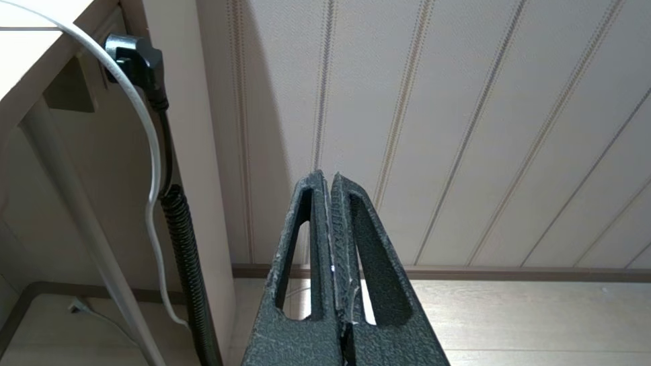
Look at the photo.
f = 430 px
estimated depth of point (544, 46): 24.9 inches.
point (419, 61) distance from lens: 25.1 inches.
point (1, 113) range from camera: 7.9 inches.
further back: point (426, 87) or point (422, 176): Point (422, 176).
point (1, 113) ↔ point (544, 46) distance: 25.6 inches.
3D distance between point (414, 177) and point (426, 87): 7.7 inches.
